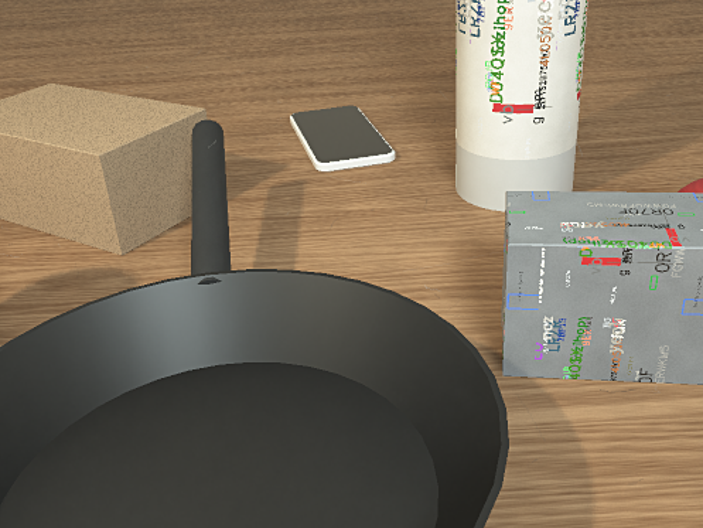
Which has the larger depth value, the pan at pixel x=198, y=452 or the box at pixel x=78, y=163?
the box

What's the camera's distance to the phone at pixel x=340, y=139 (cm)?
69.0 cm

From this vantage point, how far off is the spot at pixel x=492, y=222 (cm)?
54.9 cm

